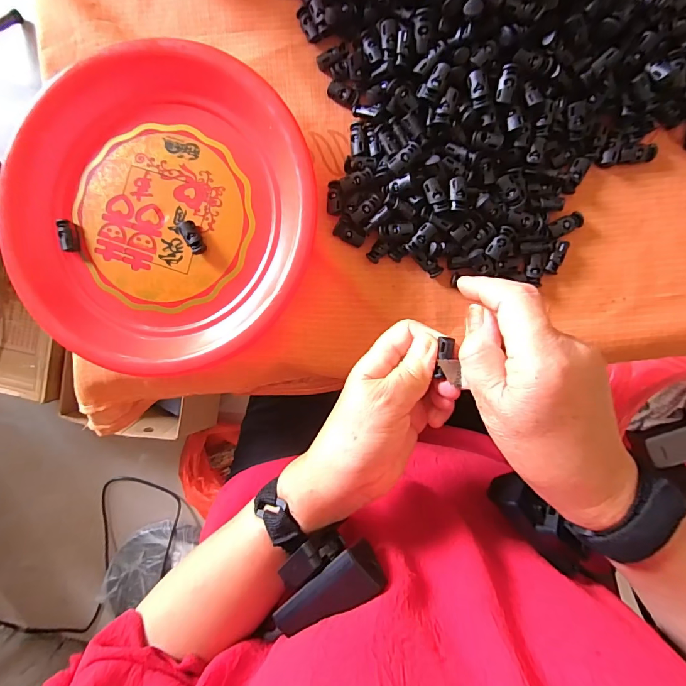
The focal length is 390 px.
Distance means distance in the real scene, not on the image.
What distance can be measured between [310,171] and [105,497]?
36.62 inches

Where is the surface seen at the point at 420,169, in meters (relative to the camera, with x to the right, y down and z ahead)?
(0.059, -0.137, 0.309)

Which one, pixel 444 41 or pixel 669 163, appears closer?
pixel 444 41

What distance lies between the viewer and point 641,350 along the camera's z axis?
350mm

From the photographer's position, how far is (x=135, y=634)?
0.865 ft

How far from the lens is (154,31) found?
32.2 centimetres

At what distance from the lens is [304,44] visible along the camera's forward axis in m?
0.324

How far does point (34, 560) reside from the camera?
37.50 inches

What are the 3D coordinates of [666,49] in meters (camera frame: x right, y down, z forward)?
(0.235, -0.217, 0.301)

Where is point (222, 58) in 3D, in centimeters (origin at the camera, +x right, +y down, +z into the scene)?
(-9.4, -21.9, 28.8)

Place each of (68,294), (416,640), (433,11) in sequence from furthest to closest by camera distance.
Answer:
(68,294) → (433,11) → (416,640)

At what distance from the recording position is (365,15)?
1.004 feet

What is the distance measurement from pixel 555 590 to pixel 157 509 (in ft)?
2.828

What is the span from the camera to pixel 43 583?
94.4cm

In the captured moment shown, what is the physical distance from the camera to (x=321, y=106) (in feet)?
1.075

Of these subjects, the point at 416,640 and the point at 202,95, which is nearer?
the point at 416,640

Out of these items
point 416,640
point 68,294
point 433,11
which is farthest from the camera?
point 68,294

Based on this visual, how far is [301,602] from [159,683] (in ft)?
0.335

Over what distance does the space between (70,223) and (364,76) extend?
10.99 inches

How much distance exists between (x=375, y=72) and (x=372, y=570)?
0.363 m

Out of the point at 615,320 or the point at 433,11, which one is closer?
the point at 433,11

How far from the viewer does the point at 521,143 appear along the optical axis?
0.311 metres
